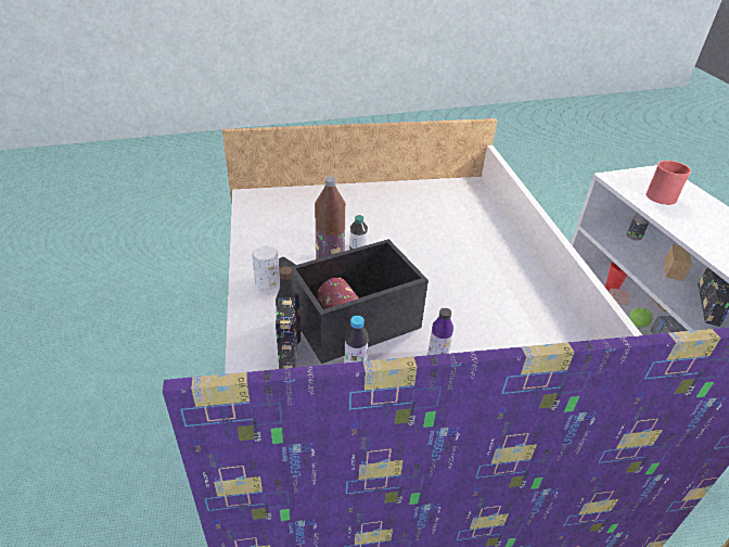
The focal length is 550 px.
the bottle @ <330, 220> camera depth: 1.52 metres
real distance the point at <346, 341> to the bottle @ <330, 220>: 0.38 metres
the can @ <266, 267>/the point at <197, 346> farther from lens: The point at <197, 346>
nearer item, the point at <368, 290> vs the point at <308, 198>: The point at <368, 290>
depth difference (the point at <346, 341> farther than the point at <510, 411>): 0.44 metres
